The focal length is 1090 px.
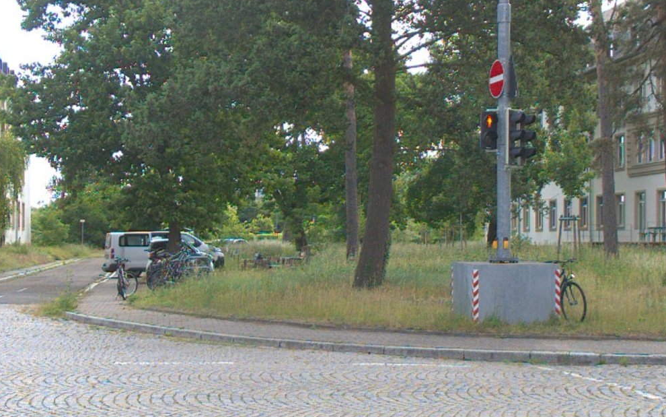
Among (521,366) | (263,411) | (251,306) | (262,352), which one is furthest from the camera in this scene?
(251,306)

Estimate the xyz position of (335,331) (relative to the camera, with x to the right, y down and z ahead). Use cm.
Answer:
(4, 193, 1787)

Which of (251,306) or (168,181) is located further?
(168,181)

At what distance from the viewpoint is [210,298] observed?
72.1 feet

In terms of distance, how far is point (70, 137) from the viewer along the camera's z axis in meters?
35.9

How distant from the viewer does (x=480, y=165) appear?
23418 millimetres

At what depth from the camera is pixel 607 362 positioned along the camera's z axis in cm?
1499

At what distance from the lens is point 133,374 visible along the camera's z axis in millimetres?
12124

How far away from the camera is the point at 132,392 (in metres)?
10.6

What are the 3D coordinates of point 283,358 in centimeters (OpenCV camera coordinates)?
(-65, 188, 1423)

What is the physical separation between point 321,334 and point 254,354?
109 inches

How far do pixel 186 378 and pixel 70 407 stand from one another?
85.9 inches

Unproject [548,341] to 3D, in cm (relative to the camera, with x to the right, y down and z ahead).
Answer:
(318, 188, 1633)

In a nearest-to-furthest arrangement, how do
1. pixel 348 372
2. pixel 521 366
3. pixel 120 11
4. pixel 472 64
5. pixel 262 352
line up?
pixel 348 372 → pixel 521 366 → pixel 262 352 → pixel 472 64 → pixel 120 11

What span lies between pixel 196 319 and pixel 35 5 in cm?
1939

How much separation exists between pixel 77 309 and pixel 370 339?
30.7 ft

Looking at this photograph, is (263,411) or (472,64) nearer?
(263,411)

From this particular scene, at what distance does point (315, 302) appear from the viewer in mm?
20311

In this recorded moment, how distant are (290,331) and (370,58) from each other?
579 centimetres

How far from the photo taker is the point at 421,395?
1061 cm

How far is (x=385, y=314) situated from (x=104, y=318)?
5.56m

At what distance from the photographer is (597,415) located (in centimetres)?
959

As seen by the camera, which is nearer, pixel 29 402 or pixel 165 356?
pixel 29 402
